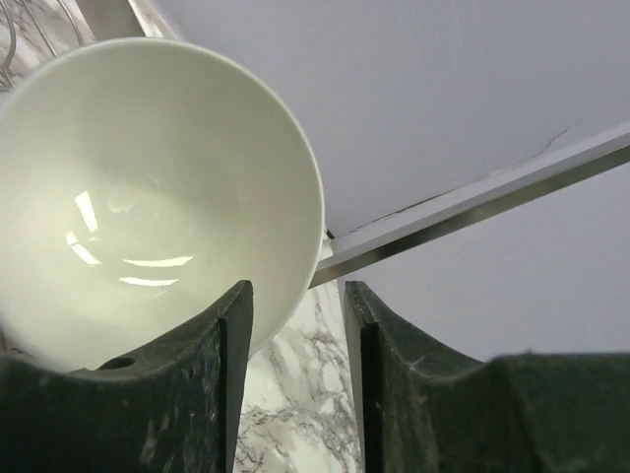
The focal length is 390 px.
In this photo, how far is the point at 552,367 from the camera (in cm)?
3.4

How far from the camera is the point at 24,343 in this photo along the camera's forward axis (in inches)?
5.19

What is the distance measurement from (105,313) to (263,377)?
0.212m

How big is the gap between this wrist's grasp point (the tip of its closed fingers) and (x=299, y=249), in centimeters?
4.0

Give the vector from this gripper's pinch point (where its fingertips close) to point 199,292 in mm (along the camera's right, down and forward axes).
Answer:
(-49, 7, 35)

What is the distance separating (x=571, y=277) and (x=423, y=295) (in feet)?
0.665

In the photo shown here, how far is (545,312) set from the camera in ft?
1.698

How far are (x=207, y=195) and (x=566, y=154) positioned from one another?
64.7 centimetres

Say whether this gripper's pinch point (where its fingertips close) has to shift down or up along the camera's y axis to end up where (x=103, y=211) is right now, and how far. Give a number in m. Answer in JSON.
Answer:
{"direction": "up", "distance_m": 0.030}

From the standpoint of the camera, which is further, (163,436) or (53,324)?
(53,324)

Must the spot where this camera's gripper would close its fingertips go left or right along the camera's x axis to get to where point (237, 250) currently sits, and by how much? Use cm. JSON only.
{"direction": "left", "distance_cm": 3.3}

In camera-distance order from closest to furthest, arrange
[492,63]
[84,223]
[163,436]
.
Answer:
[163,436] < [84,223] < [492,63]

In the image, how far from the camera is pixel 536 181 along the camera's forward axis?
0.204 metres

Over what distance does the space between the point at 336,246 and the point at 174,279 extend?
0.574 m

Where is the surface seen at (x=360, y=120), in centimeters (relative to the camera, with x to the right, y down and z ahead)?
(6.4, -17.3, 57.0)

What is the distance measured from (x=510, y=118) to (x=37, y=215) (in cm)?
62.7

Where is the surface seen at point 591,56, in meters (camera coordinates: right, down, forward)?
(0.377, -0.249, 0.527)

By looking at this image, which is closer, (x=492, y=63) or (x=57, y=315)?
(x=57, y=315)

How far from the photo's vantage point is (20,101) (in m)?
0.126

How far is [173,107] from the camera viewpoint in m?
0.170

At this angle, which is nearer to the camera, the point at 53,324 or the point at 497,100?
the point at 53,324

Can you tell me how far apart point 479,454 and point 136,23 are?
0.258 meters

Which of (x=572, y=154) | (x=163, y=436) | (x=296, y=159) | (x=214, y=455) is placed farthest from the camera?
(x=572, y=154)

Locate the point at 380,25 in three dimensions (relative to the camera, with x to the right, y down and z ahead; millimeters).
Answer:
(77, -259, 469)

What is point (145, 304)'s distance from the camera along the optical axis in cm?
17.1

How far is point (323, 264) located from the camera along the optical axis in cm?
24.7

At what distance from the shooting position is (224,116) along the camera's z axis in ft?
0.585
